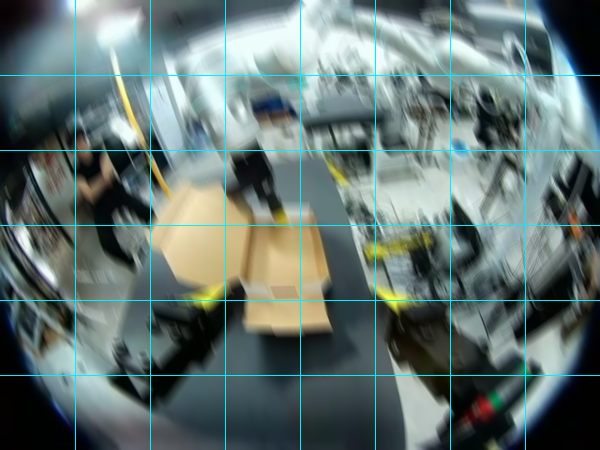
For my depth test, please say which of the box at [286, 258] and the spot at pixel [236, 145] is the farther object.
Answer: the box at [286, 258]
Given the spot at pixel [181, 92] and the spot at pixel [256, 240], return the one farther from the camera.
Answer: the spot at pixel [181, 92]
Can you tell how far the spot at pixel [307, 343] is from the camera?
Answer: around 30.4 cm
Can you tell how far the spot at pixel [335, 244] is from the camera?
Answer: around 45.6 cm
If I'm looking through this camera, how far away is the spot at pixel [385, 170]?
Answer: around 179.8 cm
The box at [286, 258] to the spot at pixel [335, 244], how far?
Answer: around 12.6 cm
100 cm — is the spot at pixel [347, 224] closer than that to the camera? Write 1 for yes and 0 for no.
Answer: 1
